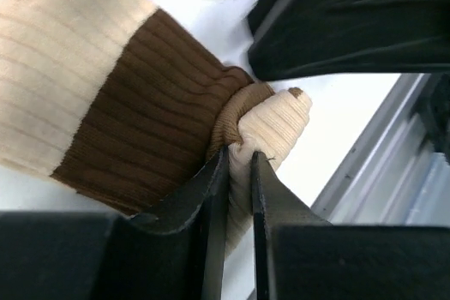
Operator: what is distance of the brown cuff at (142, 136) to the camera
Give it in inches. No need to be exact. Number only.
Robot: 5
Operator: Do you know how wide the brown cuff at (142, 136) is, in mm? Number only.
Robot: 50
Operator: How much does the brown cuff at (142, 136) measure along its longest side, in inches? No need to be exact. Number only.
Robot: 3
